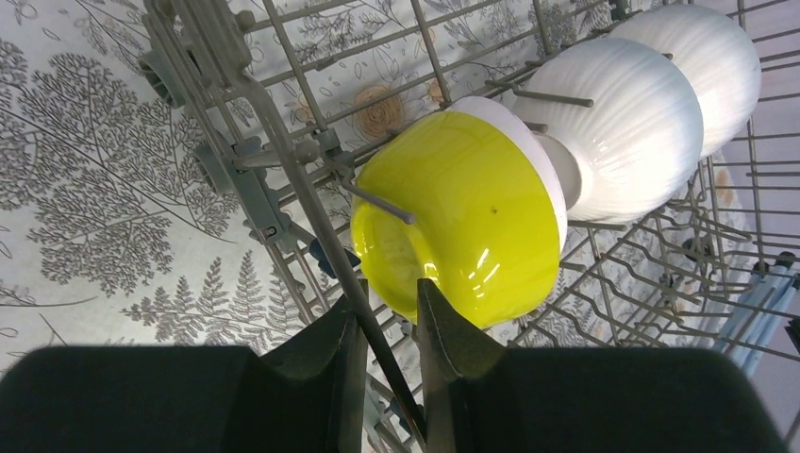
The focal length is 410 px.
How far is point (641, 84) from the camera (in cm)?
20.6
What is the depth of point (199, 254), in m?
0.227
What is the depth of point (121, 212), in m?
0.205
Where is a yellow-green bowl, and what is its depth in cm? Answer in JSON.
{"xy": [465, 172], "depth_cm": 16.0}
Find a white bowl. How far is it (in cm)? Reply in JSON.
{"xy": [631, 137], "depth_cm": 20.9}
